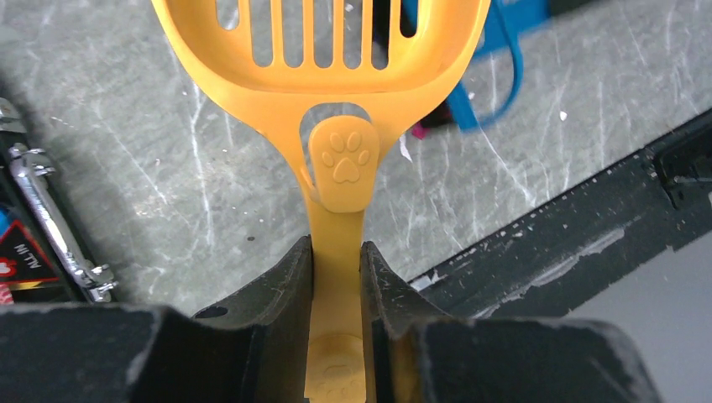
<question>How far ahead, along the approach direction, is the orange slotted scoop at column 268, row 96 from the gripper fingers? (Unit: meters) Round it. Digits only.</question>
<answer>0.02</answer>
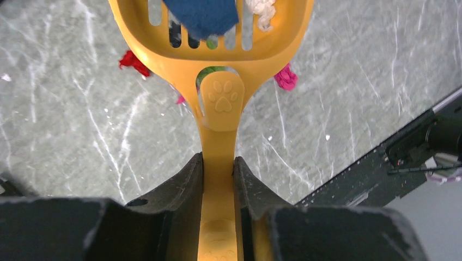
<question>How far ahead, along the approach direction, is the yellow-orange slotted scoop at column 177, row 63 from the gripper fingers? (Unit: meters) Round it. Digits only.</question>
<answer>0.02</answer>
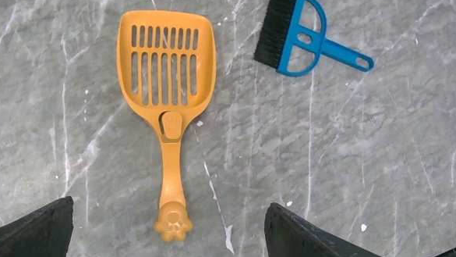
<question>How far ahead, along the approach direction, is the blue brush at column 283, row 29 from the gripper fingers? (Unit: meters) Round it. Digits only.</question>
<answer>0.31</answer>
